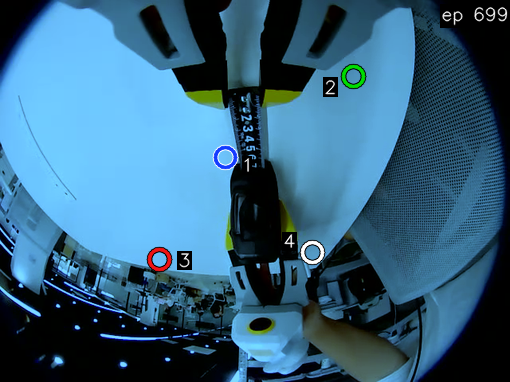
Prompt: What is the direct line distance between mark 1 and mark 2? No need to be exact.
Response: 15 cm.

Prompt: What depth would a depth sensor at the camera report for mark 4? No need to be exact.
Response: 37 cm.

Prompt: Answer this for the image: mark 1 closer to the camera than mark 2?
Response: No.

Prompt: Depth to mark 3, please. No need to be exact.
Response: 46 cm.

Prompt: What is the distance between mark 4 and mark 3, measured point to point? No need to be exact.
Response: 46 cm.

